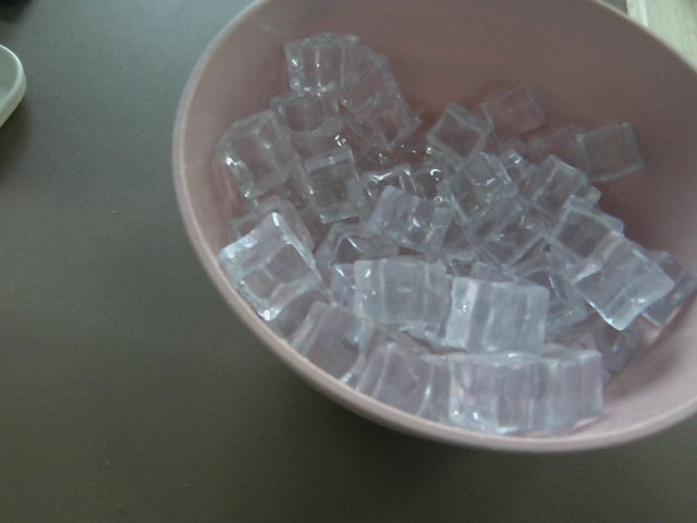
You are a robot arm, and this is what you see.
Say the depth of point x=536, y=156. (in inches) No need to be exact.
9 in

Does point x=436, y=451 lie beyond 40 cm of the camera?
Nope

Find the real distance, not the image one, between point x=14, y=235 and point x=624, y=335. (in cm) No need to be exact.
27 cm

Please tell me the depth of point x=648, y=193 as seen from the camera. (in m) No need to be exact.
0.22 m

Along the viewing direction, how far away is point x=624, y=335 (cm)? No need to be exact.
18 cm

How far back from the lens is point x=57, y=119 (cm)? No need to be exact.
28 cm

